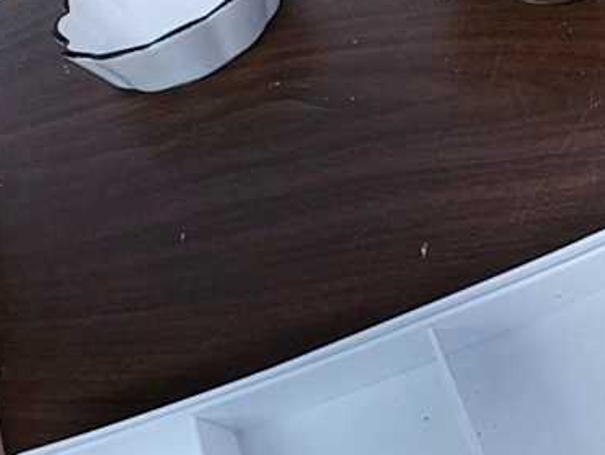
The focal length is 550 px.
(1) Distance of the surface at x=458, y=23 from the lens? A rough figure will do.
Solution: 26 centimetres
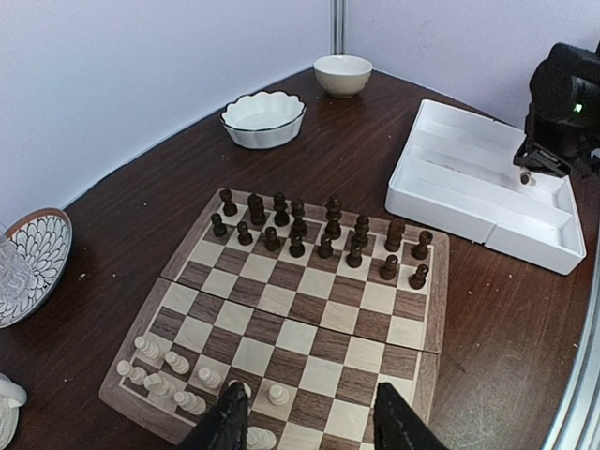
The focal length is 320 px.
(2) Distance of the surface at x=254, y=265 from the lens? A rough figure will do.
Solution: 32 centimetres
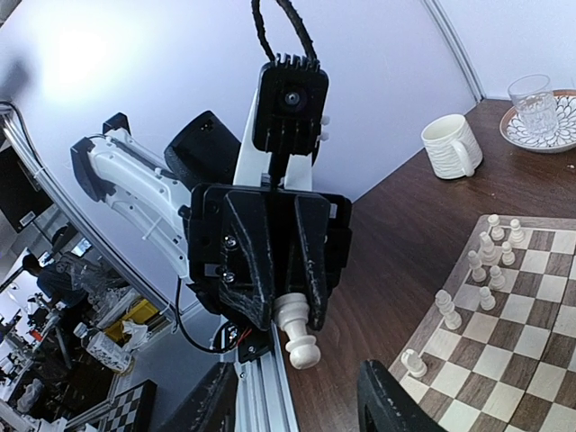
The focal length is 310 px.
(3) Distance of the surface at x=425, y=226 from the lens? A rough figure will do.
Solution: 46 centimetres
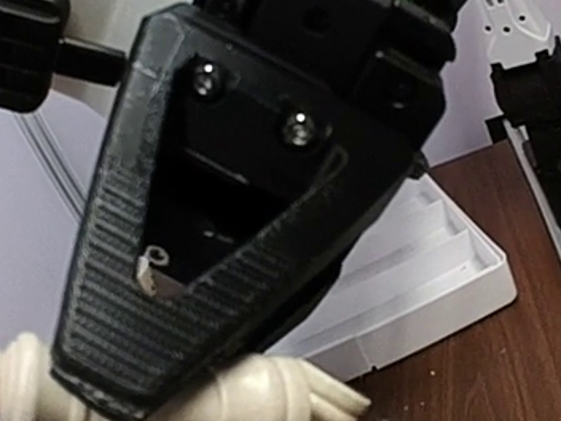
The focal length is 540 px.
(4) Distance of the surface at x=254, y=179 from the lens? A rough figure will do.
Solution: 11 centimetres
